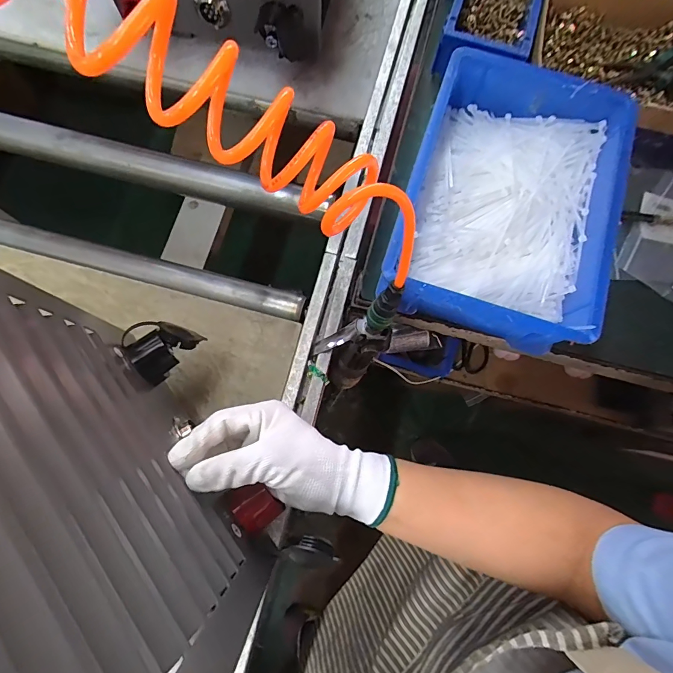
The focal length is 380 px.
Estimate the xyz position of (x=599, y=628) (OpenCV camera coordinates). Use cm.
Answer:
(16.5, 18.3, 23.7)

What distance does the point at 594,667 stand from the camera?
0.217 metres

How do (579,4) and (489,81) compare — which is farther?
(579,4)

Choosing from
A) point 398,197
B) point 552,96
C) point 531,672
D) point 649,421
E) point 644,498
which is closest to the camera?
point 398,197

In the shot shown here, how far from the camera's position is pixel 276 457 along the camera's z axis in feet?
0.885

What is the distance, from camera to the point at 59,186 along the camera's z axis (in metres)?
1.309

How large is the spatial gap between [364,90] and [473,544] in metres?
0.564

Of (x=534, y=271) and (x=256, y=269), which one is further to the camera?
(x=256, y=269)

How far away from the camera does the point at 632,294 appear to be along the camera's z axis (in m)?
0.443

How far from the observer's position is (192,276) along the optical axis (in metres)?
0.467

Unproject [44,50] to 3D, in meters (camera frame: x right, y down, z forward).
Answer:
(-0.426, -0.418, 0.553)

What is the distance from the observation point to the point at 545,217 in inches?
16.16

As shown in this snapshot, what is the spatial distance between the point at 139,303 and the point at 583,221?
503 mm

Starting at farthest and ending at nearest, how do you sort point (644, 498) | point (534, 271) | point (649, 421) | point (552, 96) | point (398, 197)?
point (644, 498)
point (649, 421)
point (552, 96)
point (534, 271)
point (398, 197)

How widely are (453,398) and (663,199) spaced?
0.829 metres

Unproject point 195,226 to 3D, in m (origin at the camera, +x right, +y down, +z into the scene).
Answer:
(-0.272, -0.211, 0.728)

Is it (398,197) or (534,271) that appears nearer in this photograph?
(398,197)

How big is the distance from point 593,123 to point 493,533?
0.462 metres

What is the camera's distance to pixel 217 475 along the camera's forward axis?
262 millimetres

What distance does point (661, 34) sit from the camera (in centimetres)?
49.8

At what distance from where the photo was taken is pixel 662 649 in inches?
8.16

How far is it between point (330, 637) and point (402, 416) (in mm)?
639

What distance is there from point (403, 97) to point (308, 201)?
0.359 metres
